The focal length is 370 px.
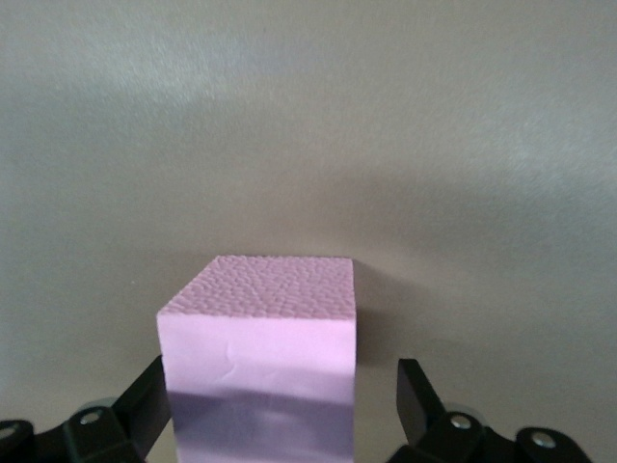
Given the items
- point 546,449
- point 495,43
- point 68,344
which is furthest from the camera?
point 68,344

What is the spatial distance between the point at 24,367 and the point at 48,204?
8.9 cm

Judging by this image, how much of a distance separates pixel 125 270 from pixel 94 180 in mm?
42

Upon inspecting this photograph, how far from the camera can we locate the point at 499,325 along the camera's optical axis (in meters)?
0.165

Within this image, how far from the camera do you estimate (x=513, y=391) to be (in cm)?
17.2

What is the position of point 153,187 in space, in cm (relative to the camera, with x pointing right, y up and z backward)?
(-6.8, 2.1, -16.1)

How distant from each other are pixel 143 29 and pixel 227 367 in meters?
0.131

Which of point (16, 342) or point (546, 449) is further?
point (16, 342)

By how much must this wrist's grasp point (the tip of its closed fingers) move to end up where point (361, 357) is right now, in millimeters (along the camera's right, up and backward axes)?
(33, 6, -9)

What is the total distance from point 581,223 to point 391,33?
10.8 cm

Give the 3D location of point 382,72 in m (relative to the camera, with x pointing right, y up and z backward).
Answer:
(0.027, 0.062, -0.143)

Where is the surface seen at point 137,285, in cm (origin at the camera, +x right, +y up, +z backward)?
(-8.1, -2.3, -17.3)

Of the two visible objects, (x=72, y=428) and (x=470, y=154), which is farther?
(x=470, y=154)

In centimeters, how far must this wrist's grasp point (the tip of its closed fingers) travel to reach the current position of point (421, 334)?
6.3

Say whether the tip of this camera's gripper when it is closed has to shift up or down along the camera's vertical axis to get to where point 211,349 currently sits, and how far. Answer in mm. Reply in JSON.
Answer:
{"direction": "up", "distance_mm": 28}

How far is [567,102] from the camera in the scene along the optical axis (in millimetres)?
140

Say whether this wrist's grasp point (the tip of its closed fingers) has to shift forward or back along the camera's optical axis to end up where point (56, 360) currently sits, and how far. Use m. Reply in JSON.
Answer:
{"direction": "forward", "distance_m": 0.022}

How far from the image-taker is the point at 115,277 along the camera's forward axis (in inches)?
6.80

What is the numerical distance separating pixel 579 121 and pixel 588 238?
4.8 centimetres

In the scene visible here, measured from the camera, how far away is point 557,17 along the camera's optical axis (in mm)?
134

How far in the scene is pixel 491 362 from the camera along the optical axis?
0.169 metres

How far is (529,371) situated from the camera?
169mm

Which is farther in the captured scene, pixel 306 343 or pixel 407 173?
pixel 407 173

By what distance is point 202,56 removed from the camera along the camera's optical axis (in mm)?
146

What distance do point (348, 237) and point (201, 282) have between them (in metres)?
0.063

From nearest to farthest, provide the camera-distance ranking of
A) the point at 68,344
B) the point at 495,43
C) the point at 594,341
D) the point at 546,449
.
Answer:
1. the point at 546,449
2. the point at 495,43
3. the point at 594,341
4. the point at 68,344

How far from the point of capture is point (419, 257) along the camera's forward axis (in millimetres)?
160
